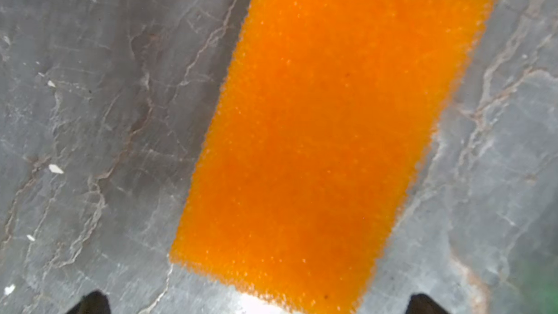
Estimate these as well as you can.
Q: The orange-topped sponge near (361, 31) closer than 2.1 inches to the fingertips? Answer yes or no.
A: no
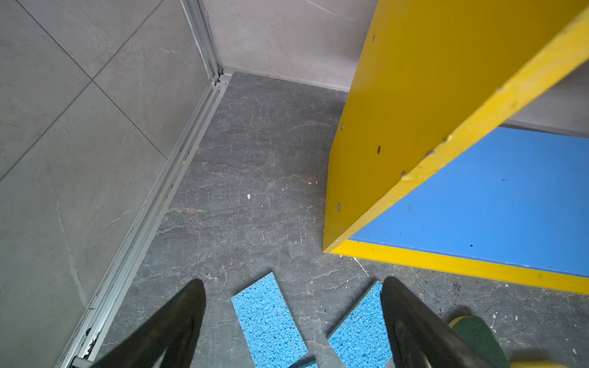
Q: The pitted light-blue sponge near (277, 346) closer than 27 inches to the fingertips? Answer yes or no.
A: yes
